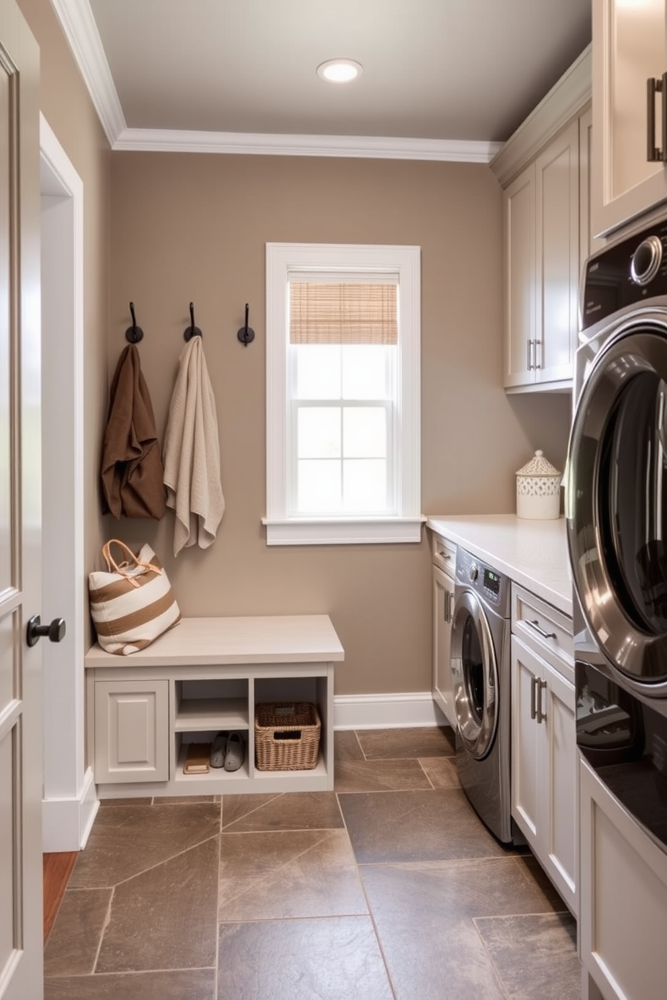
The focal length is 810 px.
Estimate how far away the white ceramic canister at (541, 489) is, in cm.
355.9
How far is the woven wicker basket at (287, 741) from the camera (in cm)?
310.4
